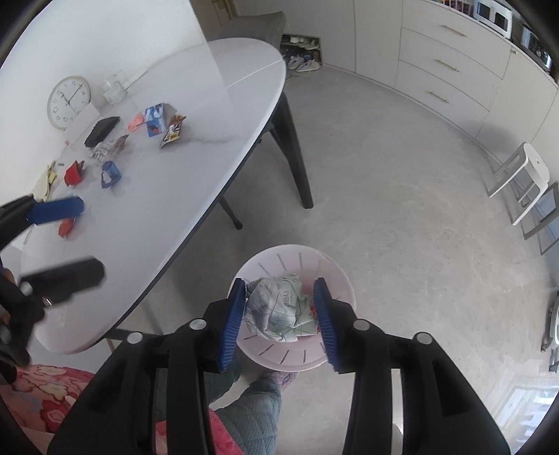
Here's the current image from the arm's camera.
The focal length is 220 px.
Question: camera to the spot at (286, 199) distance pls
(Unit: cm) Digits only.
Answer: 110.7

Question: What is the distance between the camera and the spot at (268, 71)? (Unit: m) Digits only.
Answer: 0.361

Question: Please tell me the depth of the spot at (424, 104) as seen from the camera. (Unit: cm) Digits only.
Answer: 121.6

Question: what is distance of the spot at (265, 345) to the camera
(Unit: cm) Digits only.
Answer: 44.4

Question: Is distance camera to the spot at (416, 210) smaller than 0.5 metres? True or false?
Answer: false

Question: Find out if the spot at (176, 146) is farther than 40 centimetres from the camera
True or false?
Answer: false

